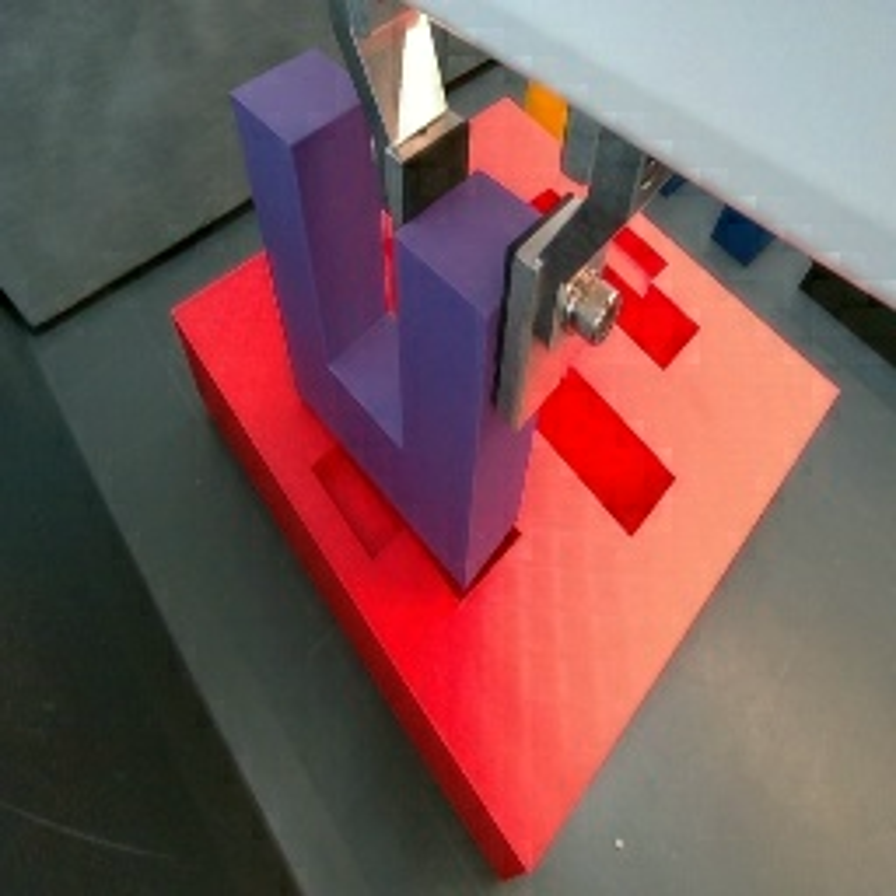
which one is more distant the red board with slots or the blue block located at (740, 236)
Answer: The blue block
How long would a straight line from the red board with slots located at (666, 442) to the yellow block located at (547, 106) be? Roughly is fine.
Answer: 10 inches
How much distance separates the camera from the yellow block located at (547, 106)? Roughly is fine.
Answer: 16 inches
